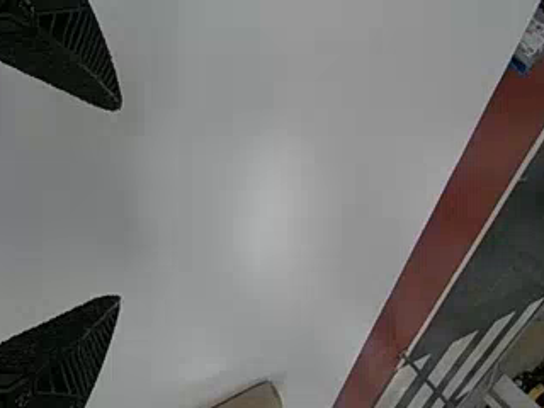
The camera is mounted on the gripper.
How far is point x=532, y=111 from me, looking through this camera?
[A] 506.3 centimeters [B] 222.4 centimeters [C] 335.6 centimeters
[B] 222.4 centimeters
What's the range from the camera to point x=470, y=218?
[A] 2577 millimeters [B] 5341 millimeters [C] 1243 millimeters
[A] 2577 millimeters
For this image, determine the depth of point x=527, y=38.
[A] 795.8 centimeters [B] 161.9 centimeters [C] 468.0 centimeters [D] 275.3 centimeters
[B] 161.9 centimeters
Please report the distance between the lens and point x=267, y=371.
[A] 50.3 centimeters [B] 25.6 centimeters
[A] 50.3 centimeters
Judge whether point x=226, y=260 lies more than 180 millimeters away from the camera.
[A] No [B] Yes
[B] Yes
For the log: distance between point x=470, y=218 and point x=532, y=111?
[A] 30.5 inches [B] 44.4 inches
[A] 30.5 inches
